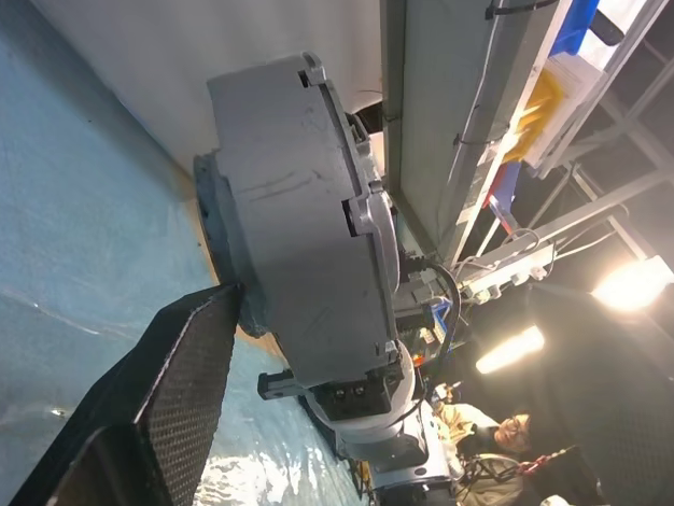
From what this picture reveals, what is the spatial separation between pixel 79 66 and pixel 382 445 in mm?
583

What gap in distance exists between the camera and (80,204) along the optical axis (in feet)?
1.173

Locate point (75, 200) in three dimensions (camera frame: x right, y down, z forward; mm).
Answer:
(-222, -44, 355)

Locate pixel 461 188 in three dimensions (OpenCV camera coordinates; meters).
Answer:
(0.204, -0.105, 0.692)

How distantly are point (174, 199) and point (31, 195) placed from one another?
0.375 meters

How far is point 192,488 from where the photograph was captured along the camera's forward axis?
0.072 m

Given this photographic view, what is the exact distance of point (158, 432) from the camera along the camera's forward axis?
0.200ft

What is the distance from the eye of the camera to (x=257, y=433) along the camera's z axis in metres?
0.474

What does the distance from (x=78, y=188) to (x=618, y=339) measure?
0.415 metres

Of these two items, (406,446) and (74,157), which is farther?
(74,157)

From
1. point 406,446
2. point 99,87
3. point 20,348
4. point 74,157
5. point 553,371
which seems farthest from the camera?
point 99,87

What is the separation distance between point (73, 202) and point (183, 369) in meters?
0.345

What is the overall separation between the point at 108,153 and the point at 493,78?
17.22 inches

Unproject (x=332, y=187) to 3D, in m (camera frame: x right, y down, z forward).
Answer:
(-0.001, -0.015, 0.100)

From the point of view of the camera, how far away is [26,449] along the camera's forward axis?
186 mm

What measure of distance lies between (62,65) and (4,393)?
1.474 ft

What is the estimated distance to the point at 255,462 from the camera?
1.399 feet

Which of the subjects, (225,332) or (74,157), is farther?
(74,157)

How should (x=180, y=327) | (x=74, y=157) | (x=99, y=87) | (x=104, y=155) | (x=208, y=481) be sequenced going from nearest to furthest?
(x=180, y=327) → (x=208, y=481) → (x=74, y=157) → (x=104, y=155) → (x=99, y=87)

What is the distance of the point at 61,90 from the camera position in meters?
0.452

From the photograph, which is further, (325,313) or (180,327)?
(325,313)

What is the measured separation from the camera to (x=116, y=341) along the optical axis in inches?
11.81

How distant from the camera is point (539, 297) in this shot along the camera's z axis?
0.098m
